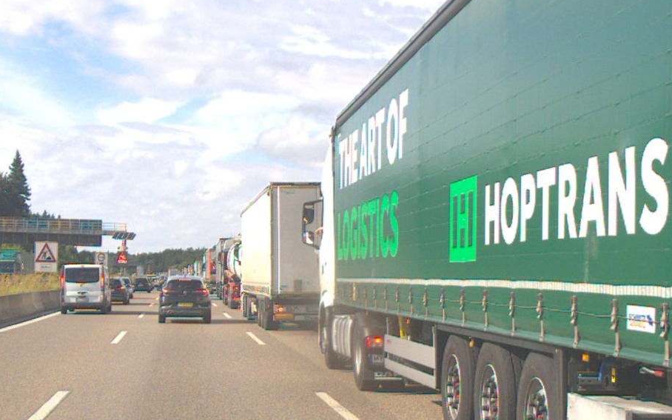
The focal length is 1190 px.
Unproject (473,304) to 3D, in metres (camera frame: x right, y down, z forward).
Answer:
(1.17, 0.77, 10.35)

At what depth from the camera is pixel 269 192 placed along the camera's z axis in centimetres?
3281

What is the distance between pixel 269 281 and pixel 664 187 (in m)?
27.0

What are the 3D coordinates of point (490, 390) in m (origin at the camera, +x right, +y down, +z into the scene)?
(1.28, 1.44, 10.11)

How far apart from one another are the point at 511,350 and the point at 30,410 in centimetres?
649

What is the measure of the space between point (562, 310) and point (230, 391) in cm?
892

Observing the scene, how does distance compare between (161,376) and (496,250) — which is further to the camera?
(161,376)

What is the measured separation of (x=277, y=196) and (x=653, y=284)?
26357 millimetres

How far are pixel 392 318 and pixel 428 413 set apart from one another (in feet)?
4.36

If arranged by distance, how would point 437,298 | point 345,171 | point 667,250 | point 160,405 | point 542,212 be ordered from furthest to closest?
point 345,171 > point 160,405 > point 437,298 > point 542,212 > point 667,250

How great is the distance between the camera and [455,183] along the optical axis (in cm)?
1119

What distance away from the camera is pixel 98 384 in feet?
56.0

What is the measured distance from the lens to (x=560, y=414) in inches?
323

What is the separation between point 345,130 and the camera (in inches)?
742

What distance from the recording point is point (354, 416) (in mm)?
13515

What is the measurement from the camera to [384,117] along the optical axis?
49.2 feet

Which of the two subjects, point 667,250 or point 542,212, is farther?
point 542,212

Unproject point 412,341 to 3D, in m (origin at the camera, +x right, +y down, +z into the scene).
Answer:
(0.98, 1.60, 15.39)

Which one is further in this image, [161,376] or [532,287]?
[161,376]

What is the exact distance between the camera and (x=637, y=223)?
22.2 ft

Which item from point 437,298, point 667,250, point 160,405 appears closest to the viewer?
point 667,250

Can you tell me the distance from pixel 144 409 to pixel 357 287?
4.22 metres

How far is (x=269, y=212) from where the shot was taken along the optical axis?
3278 centimetres
